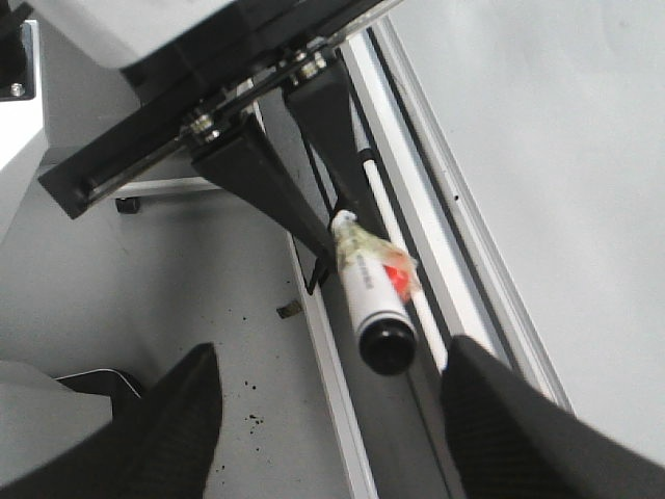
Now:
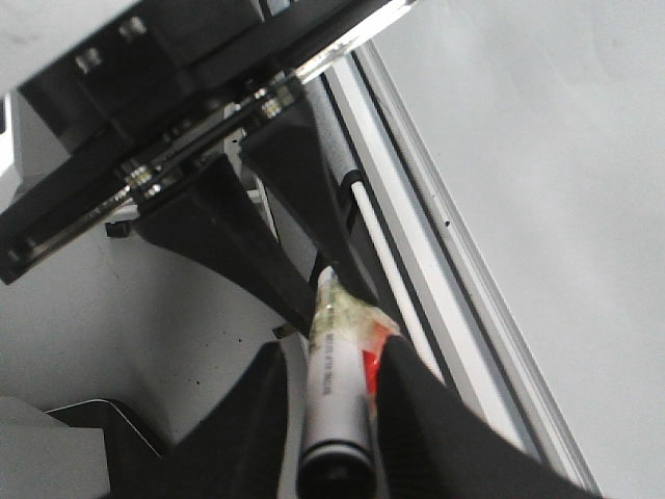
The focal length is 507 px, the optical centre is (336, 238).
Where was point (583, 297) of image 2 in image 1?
[581, 263]
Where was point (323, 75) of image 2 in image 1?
[339, 55]
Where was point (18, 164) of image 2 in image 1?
[47, 130]
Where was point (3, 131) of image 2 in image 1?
[33, 97]
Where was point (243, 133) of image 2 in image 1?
[280, 92]
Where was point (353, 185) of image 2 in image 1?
[365, 163]
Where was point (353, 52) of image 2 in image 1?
[370, 30]
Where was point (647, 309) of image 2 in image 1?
[640, 272]
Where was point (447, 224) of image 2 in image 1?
[456, 198]
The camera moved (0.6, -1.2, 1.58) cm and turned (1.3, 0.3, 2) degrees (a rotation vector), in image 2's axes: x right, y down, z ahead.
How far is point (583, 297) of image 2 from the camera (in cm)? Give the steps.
Match in image 1: (581, 263)
Lens distortion: small
Without the rotation = (581, 263) rotated by (-1.3, -0.3, -2) degrees = (579, 266)
Disparity in y = 266 - 297 = -31 px
Pixels from centre = 266 - 238 = 28 px
Depth = (focal length * move down - pixels from centre * move ahead) / disparity = (507 * (-1.2) - 28 * 1.58) / (-31) = (-608.4 - 44.24) / (-31) = -652.64 / (-31) = 21.1 cm
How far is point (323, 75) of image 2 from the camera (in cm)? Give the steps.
Match in image 1: (339, 55)
Lens distortion: small
Without the rotation = (339, 55) rotated by (-1.3, -0.3, -2) degrees = (330, 68)
Disparity in x = 330 - 323 = 7 px, too small to triangulate
Depth: about 46.6 cm
